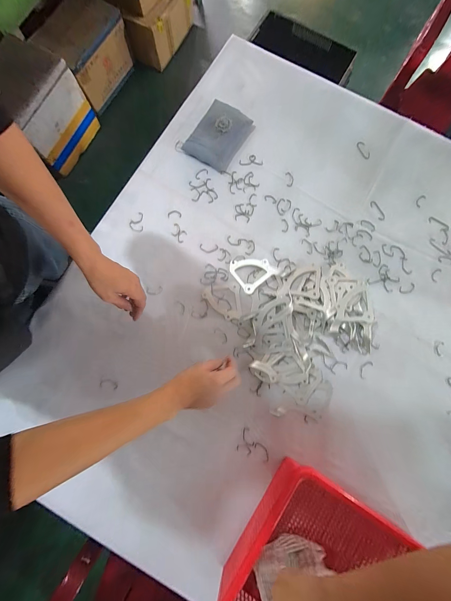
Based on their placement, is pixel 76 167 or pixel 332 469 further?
pixel 76 167

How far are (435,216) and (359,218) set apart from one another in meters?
0.195

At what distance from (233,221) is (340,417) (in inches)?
19.95

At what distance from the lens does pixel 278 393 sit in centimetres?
50.7

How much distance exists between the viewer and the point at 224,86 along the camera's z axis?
0.624 m

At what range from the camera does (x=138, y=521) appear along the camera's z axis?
1.565 ft

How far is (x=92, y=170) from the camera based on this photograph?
1332 mm

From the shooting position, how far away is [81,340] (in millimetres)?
515

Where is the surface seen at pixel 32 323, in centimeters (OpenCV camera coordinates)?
(-42.3, 5.1, 50.9)

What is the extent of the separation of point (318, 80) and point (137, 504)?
114.0 cm

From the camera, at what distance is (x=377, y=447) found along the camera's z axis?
19.56 inches

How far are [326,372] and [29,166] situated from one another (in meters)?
0.620

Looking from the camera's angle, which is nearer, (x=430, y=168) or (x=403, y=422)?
(x=403, y=422)

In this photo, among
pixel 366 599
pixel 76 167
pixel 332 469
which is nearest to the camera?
pixel 366 599

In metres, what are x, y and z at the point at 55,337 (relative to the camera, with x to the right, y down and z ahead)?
(-0.376, 0.081, 0.514)

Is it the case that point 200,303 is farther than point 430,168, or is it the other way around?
point 430,168

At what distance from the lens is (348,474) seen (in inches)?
18.96

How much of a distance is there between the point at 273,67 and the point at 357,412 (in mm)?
915

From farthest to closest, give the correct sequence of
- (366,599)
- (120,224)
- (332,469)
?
1. (120,224)
2. (332,469)
3. (366,599)

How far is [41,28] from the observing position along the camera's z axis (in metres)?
1.088

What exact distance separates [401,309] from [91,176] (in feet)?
5.256

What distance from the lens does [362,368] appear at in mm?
520

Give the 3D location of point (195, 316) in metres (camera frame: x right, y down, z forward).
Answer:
(-0.070, 0.037, 0.533)
